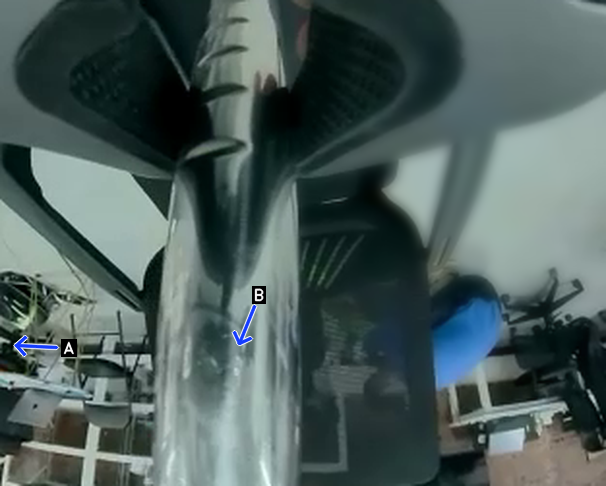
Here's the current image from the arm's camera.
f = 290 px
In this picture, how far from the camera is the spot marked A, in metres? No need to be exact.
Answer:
1.9m
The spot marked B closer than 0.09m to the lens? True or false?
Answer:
True
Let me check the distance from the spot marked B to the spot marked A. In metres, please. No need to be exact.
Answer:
3.3m
